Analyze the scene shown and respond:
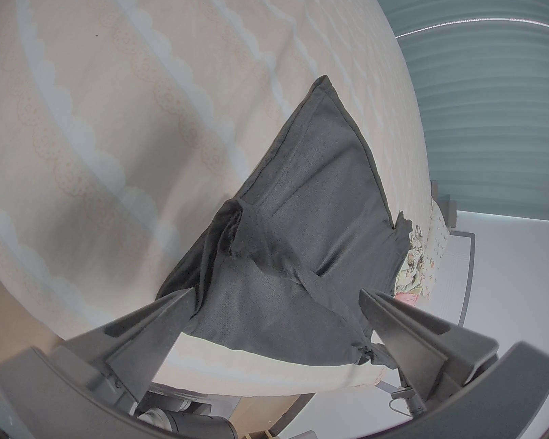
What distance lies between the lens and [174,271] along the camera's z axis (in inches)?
4.28

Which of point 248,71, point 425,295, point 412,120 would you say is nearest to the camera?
point 248,71

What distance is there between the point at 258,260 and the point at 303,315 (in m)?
0.11

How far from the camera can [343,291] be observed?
256 millimetres

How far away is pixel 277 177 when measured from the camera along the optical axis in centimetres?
14.9

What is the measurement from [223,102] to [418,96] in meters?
1.71

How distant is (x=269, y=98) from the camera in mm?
139

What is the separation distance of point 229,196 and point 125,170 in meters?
0.07

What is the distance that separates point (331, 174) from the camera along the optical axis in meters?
0.20

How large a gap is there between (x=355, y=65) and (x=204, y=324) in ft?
1.41

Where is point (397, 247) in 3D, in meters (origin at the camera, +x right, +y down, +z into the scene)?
(0.371, 0.088, 0.462)

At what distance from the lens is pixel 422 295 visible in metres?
1.06

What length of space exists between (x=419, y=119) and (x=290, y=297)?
121.9 cm

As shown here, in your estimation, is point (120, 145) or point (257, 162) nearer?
point (120, 145)

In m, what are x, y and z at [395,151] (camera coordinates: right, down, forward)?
(0.318, -0.175, 0.385)

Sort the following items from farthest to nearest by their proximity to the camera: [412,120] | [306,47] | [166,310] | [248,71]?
[412,120] > [306,47] > [248,71] > [166,310]

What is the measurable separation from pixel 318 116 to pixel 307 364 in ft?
1.16

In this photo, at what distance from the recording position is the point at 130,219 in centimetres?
9.0

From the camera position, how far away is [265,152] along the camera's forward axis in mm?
146

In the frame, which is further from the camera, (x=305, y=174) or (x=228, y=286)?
(x=305, y=174)

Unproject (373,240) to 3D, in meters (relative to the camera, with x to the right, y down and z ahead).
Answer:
(0.188, 0.042, 0.310)

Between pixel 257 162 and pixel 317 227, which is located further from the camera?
pixel 317 227

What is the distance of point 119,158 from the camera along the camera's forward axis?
80 mm
